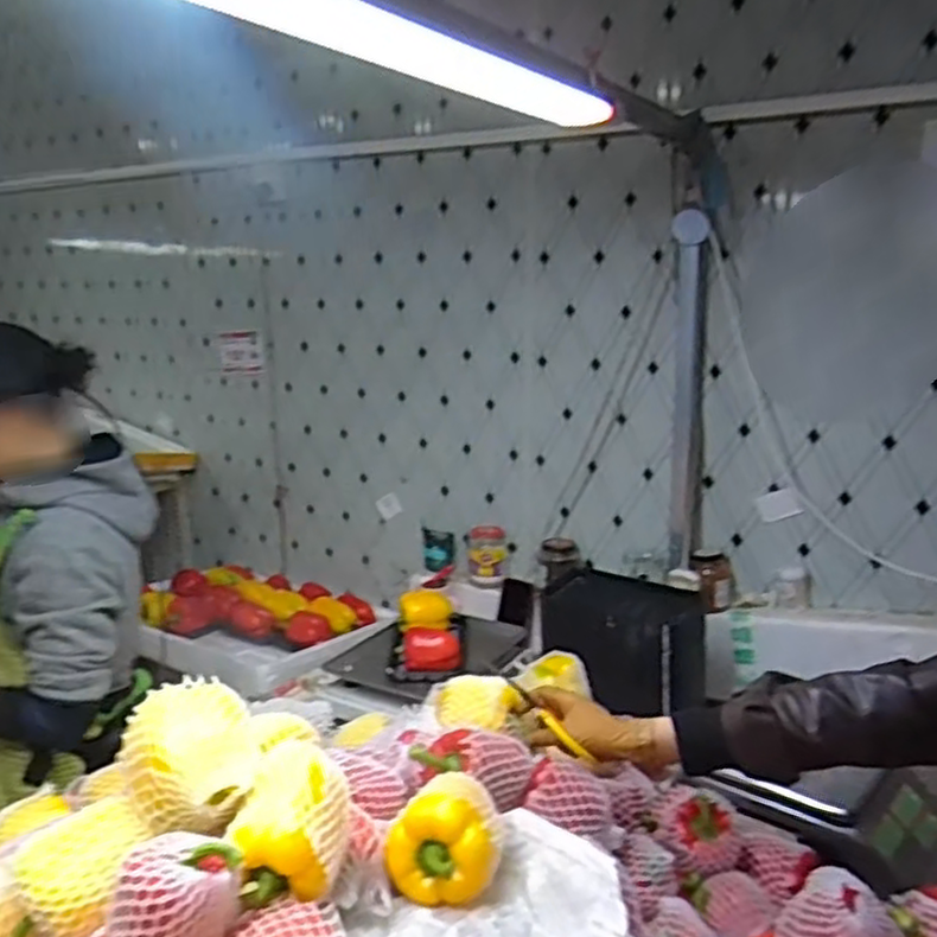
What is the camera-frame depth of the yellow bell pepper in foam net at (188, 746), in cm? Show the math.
Edge pixels: (188, 678), (188, 831)
True span across the view ≈ 12.9 cm
Apparent span = 831 - 678 = 153 px
Focal length ≈ 860 px
Depth = focal length * true span / apparent span = 860 * 12.9 / 153 = 72.5 cm
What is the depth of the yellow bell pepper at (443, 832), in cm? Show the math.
Edge pixels: (447, 772), (447, 906)
True span across the view ≈ 12.2 cm
Apparent span = 906 - 772 = 134 px
Depth = focal length * true span / apparent span = 860 * 12.2 / 134 = 78.3 cm
